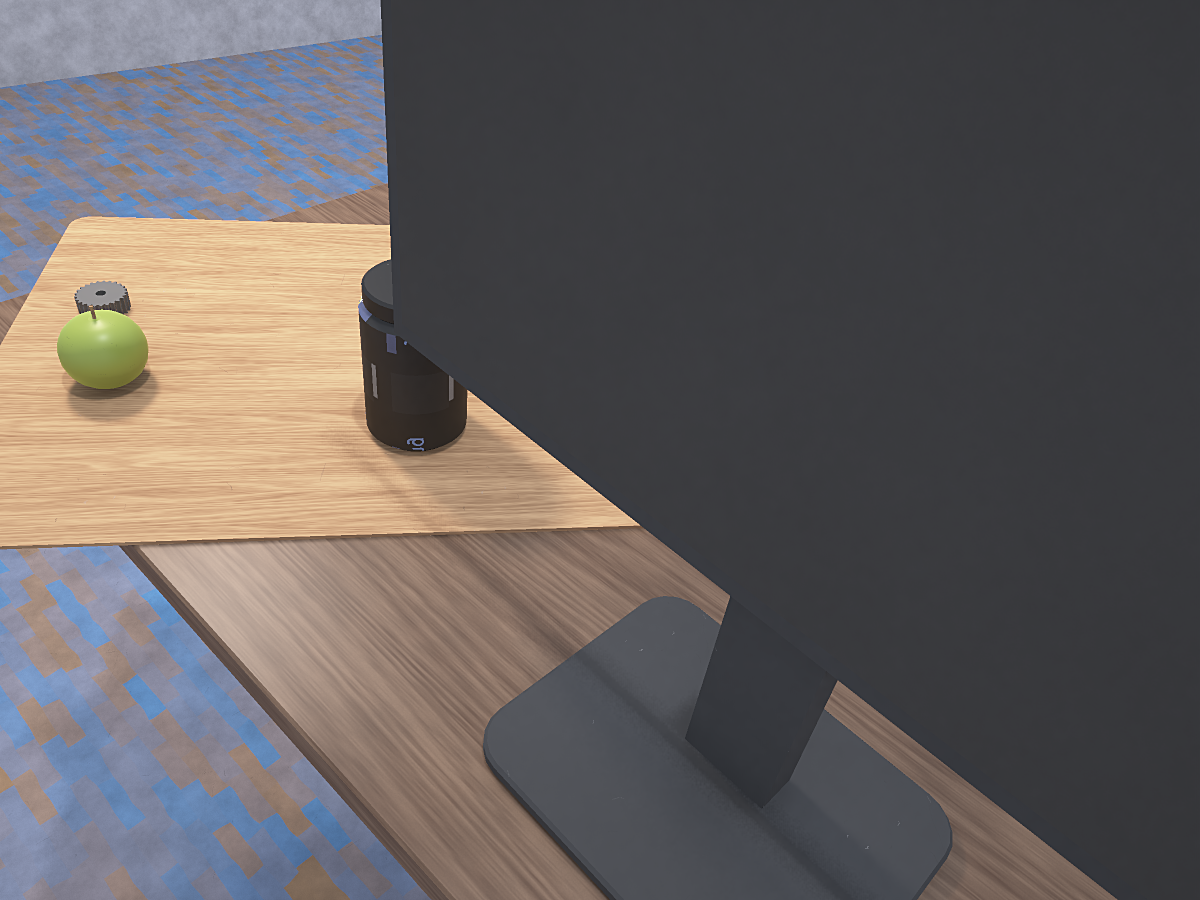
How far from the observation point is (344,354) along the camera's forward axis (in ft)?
2.470

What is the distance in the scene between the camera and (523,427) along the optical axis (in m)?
0.481

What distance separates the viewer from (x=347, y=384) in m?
0.724

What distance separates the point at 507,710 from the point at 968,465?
12.15 inches

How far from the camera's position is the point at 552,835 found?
46.7 centimetres

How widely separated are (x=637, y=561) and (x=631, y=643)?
0.077 metres

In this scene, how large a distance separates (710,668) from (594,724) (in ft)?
0.282

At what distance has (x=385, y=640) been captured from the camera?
21.64 inches

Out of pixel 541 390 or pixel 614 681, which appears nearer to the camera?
pixel 541 390

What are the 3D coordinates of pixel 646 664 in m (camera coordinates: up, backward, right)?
(-0.128, -0.546, 0.028)

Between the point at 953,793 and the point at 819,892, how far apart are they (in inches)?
4.41

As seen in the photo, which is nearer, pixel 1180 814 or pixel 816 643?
pixel 1180 814

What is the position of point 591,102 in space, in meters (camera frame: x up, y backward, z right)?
(0.134, -0.351, -0.003)

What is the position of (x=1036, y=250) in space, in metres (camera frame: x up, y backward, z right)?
(0.056, -0.254, 0.122)

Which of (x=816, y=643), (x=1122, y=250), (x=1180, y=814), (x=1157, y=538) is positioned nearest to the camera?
(x=1122, y=250)

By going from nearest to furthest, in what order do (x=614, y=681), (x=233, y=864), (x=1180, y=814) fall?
1. (x=1180, y=814)
2. (x=614, y=681)
3. (x=233, y=864)

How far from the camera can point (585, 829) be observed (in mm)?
465

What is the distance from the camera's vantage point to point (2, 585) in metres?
1.594

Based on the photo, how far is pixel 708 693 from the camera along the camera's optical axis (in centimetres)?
47.6

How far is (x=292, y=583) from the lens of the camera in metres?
0.574

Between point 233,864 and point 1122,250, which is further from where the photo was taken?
point 233,864

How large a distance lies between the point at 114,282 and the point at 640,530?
0.494 meters

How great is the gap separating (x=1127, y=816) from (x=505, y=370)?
1.062 ft
